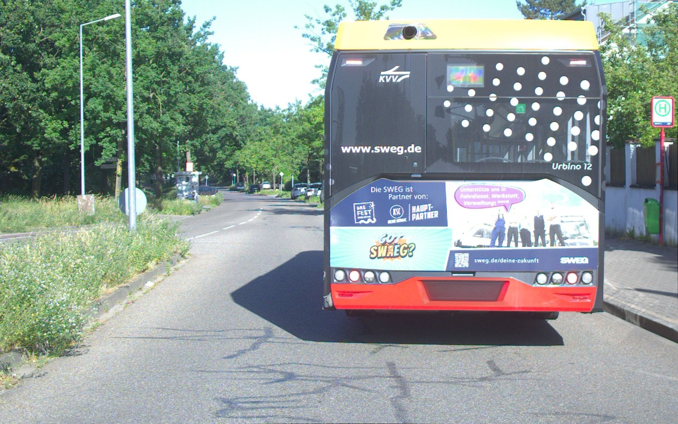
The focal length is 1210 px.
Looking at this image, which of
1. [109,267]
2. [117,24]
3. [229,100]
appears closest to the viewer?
[109,267]

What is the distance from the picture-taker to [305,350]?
36.7 ft

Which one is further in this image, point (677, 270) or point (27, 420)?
point (677, 270)

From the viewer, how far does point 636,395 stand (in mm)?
9038

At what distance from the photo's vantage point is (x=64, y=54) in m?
63.0

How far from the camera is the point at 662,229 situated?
24.6 m

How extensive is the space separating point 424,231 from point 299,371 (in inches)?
66.7

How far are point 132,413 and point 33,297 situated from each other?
2.64 meters

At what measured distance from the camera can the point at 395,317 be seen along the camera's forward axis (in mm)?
11497

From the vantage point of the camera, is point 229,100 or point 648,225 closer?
point 648,225

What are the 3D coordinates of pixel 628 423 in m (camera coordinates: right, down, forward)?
(1.92, 1.41, 7.97)

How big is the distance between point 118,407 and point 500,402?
2.68 m

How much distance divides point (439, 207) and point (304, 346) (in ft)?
6.59

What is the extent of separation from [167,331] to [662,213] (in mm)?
14568

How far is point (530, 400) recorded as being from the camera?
28.8ft

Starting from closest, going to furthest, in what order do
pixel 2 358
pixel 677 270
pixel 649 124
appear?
pixel 2 358
pixel 677 270
pixel 649 124

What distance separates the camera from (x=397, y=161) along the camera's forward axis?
1065 cm

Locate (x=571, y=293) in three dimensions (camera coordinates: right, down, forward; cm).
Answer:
(204, 74, 1055)

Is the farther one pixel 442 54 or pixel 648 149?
pixel 648 149

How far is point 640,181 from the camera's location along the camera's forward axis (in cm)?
2766

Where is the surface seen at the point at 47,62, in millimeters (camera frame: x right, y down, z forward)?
(-16130, -8036, 67359)

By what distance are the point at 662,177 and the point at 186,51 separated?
1329 inches

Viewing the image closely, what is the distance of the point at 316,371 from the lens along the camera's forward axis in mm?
10011
